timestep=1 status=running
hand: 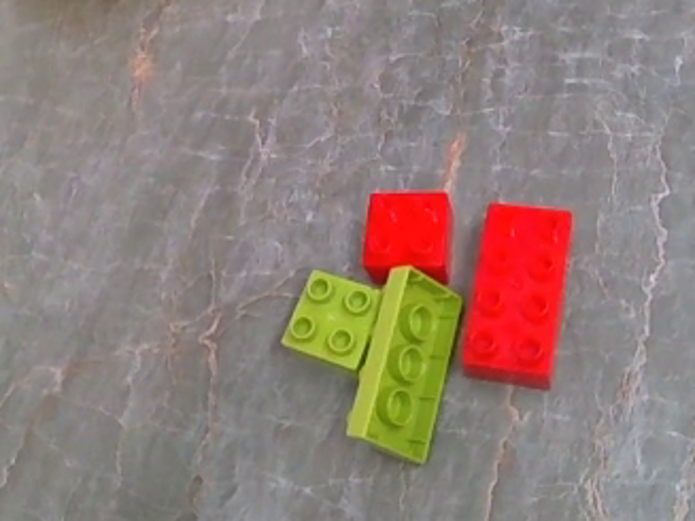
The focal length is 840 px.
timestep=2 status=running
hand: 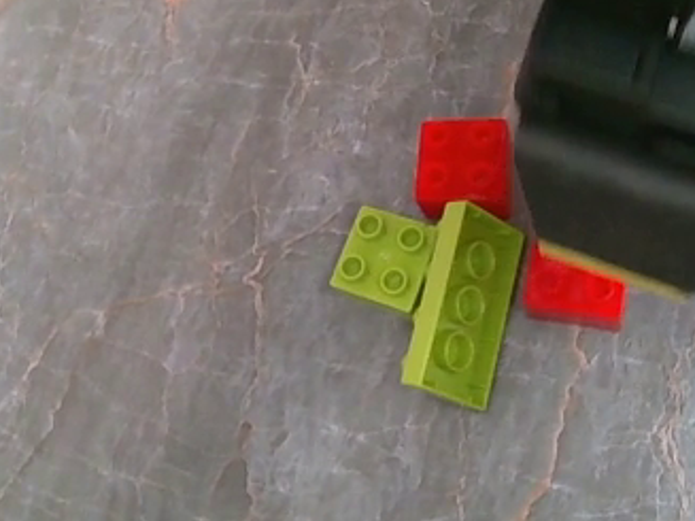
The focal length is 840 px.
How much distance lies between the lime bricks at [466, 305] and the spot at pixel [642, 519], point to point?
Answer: 8.6 cm
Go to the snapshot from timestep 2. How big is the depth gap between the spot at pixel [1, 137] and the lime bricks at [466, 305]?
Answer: 10.4 cm
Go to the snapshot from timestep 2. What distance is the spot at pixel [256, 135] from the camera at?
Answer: 34.8 cm
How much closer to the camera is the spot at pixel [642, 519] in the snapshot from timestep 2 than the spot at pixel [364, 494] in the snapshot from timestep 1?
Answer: 4.4 cm
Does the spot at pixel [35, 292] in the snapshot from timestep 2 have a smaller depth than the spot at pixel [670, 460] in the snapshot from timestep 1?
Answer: No
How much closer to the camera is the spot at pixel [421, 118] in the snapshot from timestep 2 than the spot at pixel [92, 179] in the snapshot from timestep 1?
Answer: 6.6 cm
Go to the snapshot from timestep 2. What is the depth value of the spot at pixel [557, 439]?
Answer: 27.7 cm
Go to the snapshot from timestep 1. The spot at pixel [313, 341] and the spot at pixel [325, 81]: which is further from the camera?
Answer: The spot at pixel [325, 81]
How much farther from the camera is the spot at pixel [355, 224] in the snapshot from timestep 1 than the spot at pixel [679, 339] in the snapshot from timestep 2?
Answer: 7.5 cm
